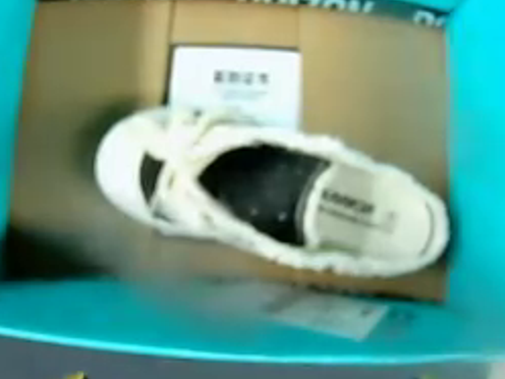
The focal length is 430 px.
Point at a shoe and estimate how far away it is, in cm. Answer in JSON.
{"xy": [292, 198], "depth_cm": 26.7}
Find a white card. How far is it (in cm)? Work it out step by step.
Pixel: (251, 82)
Edges: (170, 81), (301, 89)
Apparent span = sqrt((301 - 170)^2 + (89 - 81)^2) = 131 px
Physical span: about 10.8 cm
Depth = focal length * physical span / apparent span = 430 * 10.8 / 131 = 35.5 cm
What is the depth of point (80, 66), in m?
0.338
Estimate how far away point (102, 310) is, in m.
0.245
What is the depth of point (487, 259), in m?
0.279
